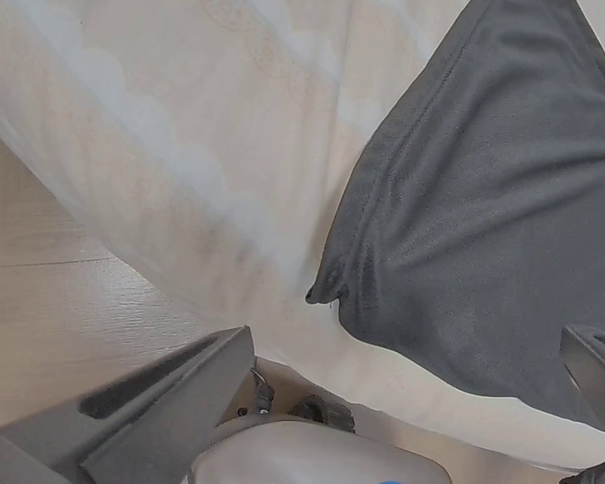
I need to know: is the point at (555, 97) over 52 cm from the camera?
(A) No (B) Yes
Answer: (A) No
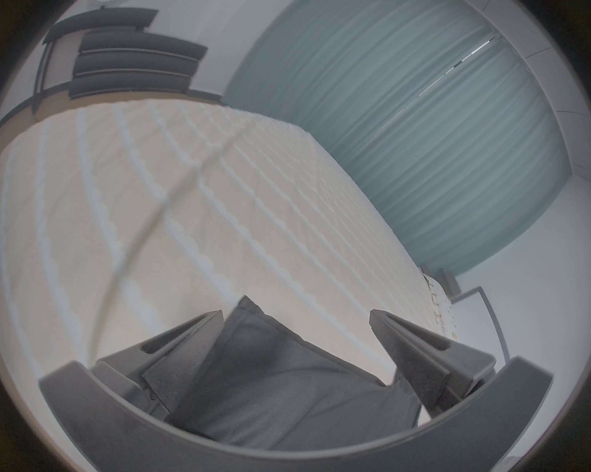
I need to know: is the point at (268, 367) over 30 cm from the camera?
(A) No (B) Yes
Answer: (A) No
